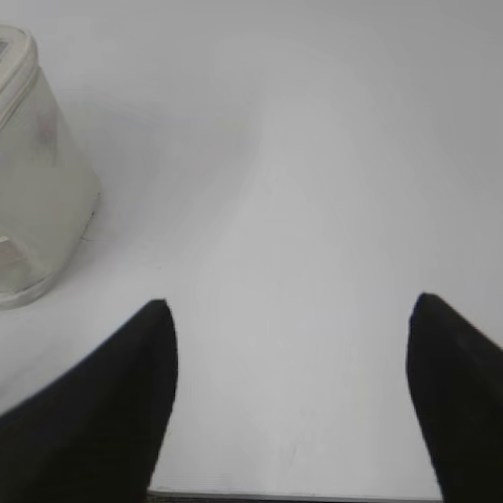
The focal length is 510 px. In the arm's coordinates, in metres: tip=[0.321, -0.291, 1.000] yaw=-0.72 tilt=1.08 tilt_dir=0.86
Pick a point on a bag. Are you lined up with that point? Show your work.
Bag: pixel (15, 178)
Where the gripper would land if it went straight down: below the image
Offset right in the image: about -0.168 m
Offset up in the image: about 0.168 m
Image right, in the arm's axes = (cos(yaw), sin(yaw)) = (cos(-0.72), sin(-0.72)) = (0.752, -0.659)
Image up, in the arm's axes = (-sin(yaw), cos(yaw)) = (0.659, 0.752)
Move = offset right * image right + offset up * image up = -0.168 * (0.752, -0.659) + 0.168 * (0.659, 0.752) = (-0.016, 0.237) m
Goal = tip + move = (0.321, -0.291) + (-0.016, 0.237) = (0.305, -0.054) m
Length of the move = sqrt((-0.016)^2 + 0.237^2) = 0.238 m
Lined up (within 0.02 m)? 0.238 >= 0.02, so no
